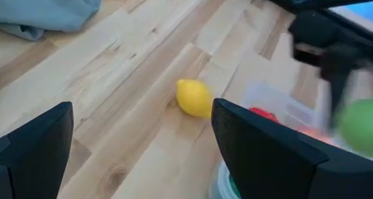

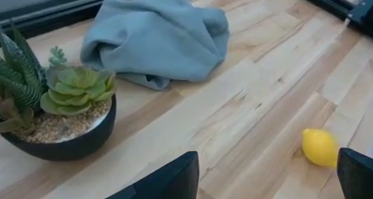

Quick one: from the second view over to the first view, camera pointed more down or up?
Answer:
down
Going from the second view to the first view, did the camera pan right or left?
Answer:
right
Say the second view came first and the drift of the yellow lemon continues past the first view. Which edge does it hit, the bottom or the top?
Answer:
the top
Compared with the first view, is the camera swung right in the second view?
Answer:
no
